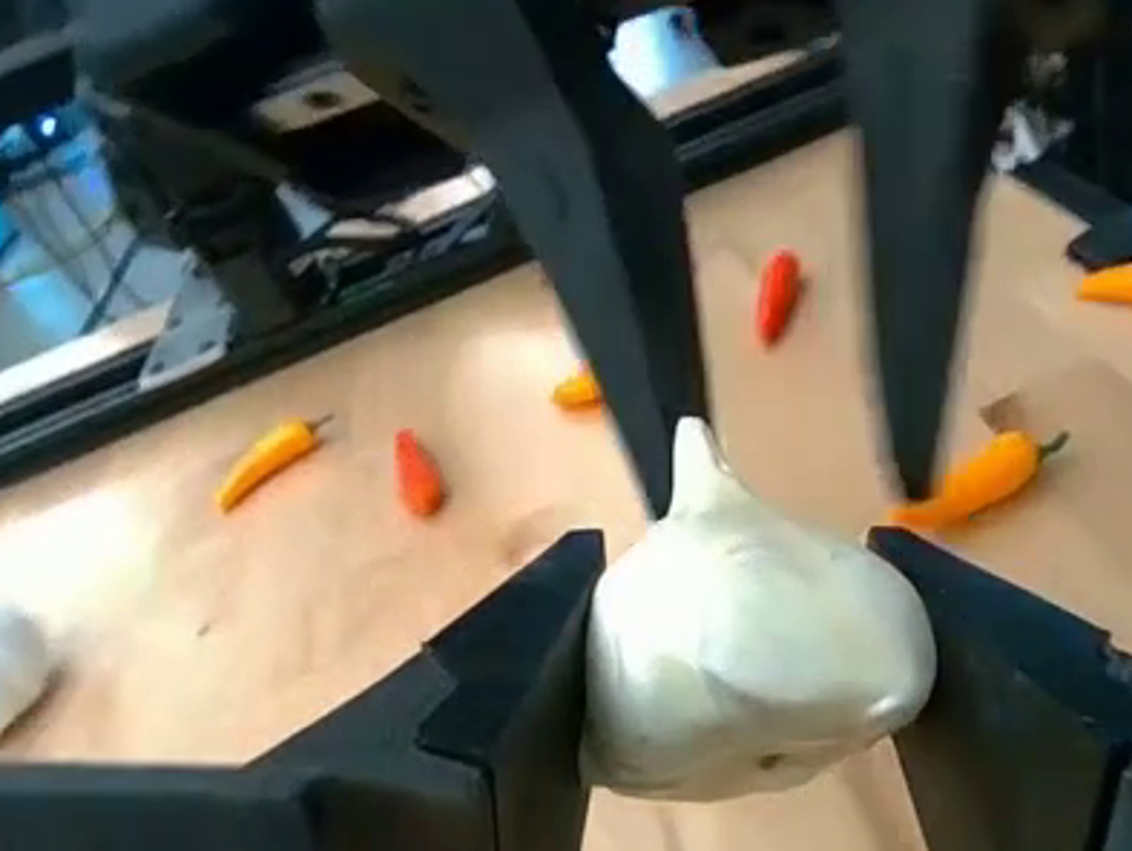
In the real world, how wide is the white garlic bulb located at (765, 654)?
3.1 centimeters
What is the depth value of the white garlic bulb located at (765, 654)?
8.0 centimeters
